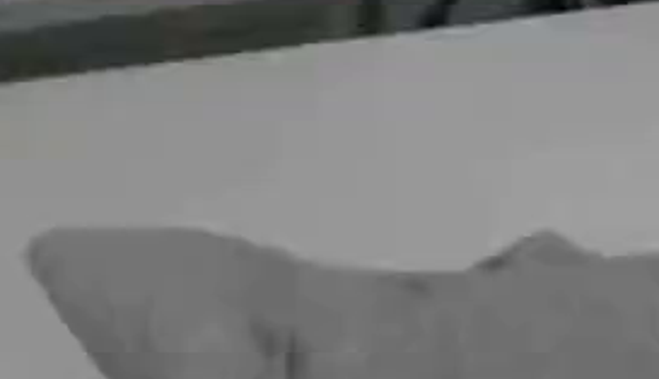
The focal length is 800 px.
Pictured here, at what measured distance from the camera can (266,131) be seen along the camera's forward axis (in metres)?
0.532

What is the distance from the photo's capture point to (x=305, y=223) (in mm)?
447

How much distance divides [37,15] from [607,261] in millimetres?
725

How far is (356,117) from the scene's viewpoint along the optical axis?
1.812 feet

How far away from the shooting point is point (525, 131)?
54.5cm

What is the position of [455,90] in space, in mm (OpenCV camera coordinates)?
(83, -67, 591)

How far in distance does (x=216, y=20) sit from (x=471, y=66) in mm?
802

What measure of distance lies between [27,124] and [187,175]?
5.20 inches

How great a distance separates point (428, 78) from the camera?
0.605m

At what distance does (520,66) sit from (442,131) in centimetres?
12.0

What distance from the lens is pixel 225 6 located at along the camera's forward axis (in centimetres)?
134.5

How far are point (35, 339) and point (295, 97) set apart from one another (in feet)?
0.917

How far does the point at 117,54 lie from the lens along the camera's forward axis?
1.305m

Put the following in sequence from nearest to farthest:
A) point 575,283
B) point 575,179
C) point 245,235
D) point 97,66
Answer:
1. point 575,283
2. point 245,235
3. point 575,179
4. point 97,66

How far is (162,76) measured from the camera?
23.40 inches

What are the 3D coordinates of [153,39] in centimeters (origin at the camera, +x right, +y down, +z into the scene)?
(-29.4, -24.9, 132.1)

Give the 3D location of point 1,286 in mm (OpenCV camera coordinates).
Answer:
(-167, 48, 383)

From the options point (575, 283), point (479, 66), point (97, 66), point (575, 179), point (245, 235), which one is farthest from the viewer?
point (97, 66)

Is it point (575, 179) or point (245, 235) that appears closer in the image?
point (245, 235)

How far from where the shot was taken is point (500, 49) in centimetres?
65.3

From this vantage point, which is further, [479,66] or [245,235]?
[479,66]

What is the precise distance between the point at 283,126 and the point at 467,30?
0.216 m
